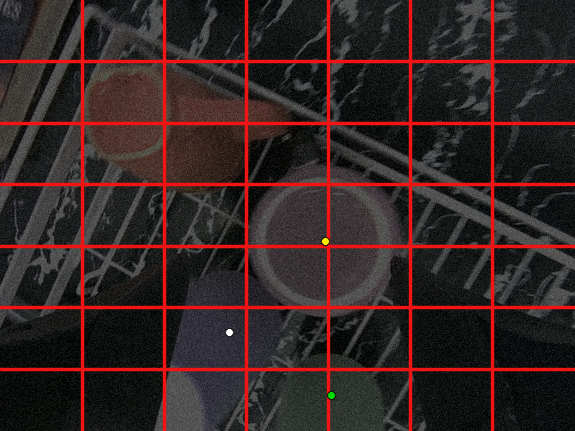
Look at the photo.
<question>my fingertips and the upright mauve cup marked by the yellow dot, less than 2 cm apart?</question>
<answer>no</answer>
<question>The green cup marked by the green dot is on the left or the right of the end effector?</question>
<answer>right</answer>
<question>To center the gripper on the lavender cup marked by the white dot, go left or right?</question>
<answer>left</answer>
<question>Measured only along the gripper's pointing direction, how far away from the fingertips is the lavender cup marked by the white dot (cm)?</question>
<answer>0.6</answer>
